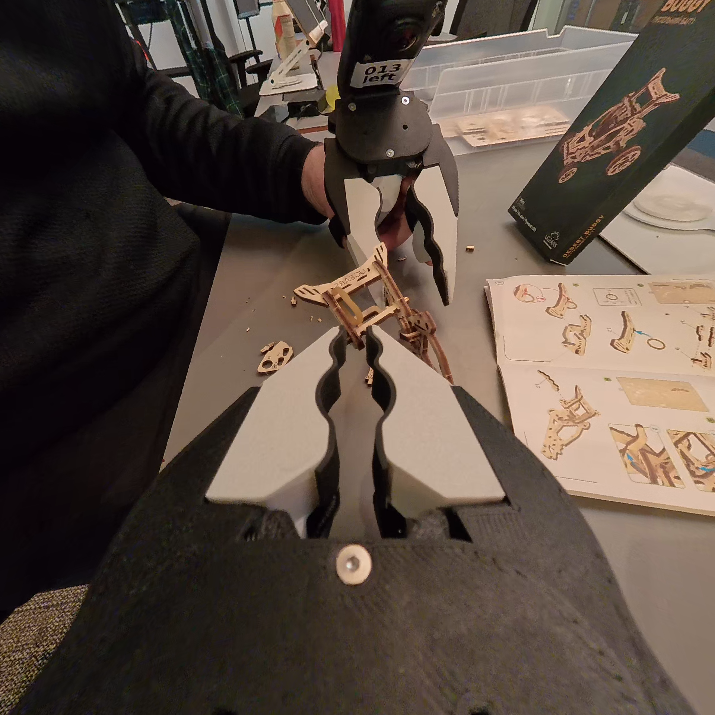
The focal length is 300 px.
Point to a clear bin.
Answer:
(503, 69)

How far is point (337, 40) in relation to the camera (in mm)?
1201

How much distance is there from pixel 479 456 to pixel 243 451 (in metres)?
0.057

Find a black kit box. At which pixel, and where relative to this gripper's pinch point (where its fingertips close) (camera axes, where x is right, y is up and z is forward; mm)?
[619, 135], offset (197, 153, 74)

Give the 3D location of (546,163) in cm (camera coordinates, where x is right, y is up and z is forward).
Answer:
(17.9, 18.4, 28.4)

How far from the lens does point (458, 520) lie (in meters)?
0.060

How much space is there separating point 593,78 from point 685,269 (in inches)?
13.26

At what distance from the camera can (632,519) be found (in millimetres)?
150

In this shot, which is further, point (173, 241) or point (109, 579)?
point (173, 241)

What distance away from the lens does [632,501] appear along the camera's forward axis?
14.8 cm

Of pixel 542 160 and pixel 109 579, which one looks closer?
pixel 109 579

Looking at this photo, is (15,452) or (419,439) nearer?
(419,439)

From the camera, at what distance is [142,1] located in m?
2.391

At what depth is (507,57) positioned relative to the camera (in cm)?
52.8

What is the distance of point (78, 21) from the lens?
197 mm

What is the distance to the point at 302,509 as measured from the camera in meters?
0.070

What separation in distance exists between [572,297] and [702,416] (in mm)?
105

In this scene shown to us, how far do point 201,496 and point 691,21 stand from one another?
14.78 inches

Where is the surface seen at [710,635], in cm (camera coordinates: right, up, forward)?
(14.4, -11.4, 12.2)
